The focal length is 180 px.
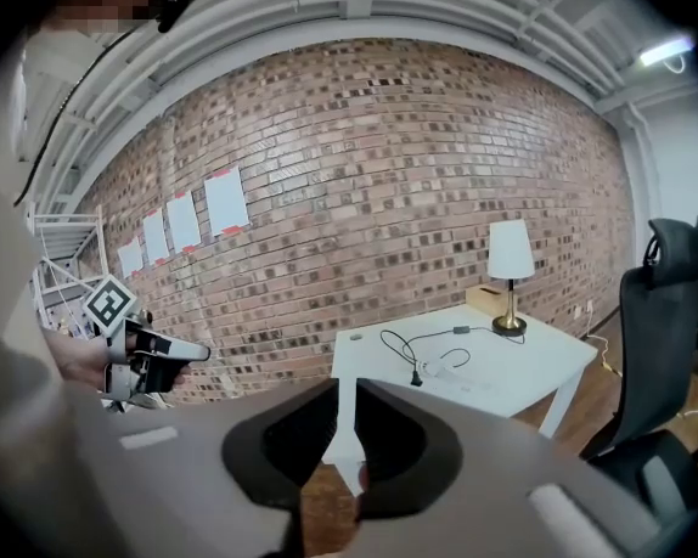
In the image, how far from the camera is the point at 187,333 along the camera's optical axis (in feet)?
2.805

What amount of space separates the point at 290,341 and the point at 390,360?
21.05 inches

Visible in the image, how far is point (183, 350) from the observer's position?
191mm

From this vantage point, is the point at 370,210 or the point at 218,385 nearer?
the point at 370,210

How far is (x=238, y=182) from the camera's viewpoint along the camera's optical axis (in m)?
0.738

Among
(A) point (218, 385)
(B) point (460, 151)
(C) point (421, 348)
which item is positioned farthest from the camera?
(A) point (218, 385)

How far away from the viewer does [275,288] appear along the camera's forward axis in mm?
823

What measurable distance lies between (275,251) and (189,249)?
510 millimetres

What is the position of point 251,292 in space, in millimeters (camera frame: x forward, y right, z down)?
(824, -475, 62)

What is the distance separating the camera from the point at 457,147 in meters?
0.725

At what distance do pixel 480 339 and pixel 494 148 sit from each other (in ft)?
3.263

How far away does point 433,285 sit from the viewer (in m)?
0.830

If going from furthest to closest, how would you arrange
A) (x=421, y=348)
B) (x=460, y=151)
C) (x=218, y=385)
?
(x=218, y=385)
(x=460, y=151)
(x=421, y=348)

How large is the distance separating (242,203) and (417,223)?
0.811 m

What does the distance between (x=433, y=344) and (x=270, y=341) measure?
759mm

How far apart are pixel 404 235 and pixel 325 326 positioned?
56.2 cm

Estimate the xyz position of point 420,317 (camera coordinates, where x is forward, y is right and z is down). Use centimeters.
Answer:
(81.4, 33.5, 18.1)

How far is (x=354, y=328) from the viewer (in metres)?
0.857

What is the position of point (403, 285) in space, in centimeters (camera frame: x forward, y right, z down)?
(82.8, 25.1, 2.7)

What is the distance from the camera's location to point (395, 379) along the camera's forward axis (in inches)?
18.18

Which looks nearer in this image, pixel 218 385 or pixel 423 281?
pixel 423 281

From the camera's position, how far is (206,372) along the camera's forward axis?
89.5 cm

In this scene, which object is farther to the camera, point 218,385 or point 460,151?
point 218,385
